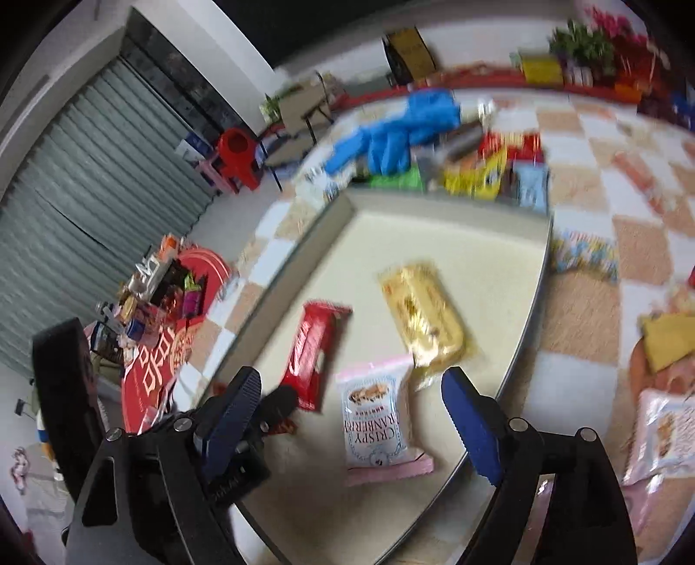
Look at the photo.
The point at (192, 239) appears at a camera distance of 2.29 meters.
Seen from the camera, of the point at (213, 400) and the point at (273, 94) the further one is the point at (273, 94).
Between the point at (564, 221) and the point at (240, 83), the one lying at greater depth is the point at (240, 83).
